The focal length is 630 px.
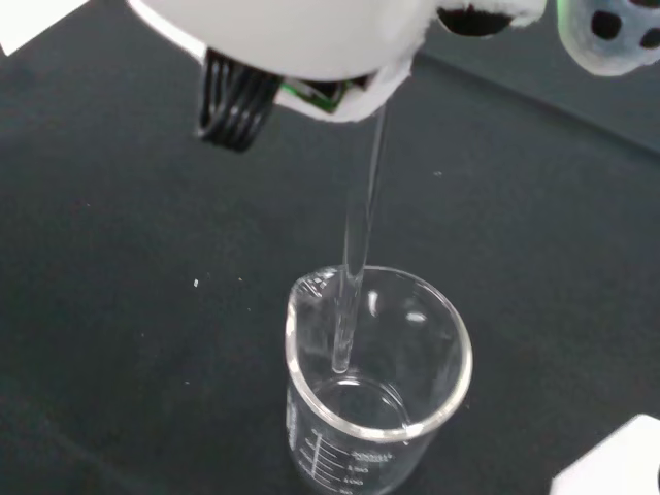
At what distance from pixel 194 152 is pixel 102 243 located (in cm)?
8.5

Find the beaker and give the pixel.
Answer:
(375, 381)

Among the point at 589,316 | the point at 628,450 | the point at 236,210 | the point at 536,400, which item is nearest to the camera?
the point at 628,450

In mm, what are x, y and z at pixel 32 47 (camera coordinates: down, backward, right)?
(-142, -449, -212)

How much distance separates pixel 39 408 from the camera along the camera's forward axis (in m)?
0.302

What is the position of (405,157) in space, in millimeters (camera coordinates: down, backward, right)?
(-60, -414, 48)

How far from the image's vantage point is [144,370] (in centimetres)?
31.7

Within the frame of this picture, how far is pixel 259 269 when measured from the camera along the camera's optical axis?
0.356m

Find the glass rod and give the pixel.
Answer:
(356,249)

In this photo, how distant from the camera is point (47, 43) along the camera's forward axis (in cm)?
45.2

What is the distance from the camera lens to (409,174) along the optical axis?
40.5cm

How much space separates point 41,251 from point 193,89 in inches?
6.07

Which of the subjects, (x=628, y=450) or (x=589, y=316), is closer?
(x=628, y=450)

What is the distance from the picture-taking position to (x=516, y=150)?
0.424 metres

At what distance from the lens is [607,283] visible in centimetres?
36.7

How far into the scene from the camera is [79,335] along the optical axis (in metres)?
0.325

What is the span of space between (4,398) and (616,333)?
0.316 m

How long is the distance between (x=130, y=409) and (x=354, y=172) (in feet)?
0.638

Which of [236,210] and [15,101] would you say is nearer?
[236,210]
